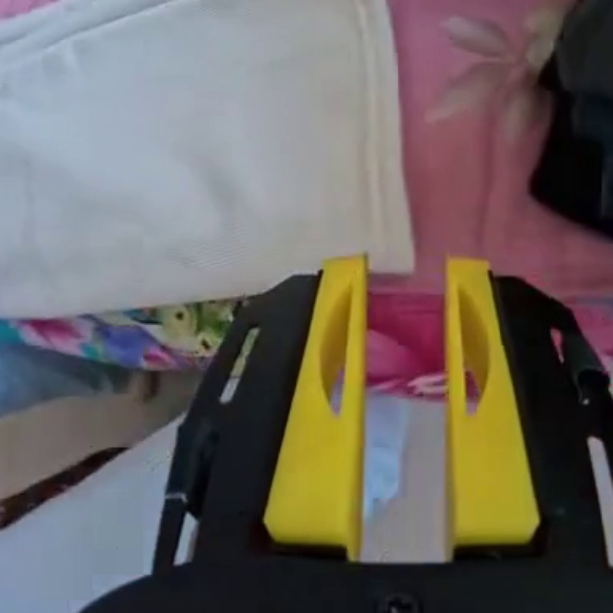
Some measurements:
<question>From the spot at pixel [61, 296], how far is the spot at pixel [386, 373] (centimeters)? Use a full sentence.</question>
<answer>Measured in 3D, the distance from the spot at pixel [61, 296] to the spot at pixel [386, 373] is 25.6 centimeters.</answer>
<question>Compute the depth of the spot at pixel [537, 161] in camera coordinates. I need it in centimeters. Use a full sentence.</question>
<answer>Relative to the camera, the spot at pixel [537, 161] sits at a depth of 23.7 centimeters.</answer>
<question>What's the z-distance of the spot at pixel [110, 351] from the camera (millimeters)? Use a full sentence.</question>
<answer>The spot at pixel [110, 351] is at a depth of 392 millimeters.</answer>
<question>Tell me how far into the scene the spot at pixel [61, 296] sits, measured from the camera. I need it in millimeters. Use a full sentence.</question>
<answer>The spot at pixel [61, 296] is at a depth of 335 millimeters.</answer>
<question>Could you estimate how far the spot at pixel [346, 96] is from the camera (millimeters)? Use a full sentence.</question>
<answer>The spot at pixel [346, 96] appears at a camera distance of 244 millimeters.</answer>
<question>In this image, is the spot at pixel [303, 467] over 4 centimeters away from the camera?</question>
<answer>Yes</answer>
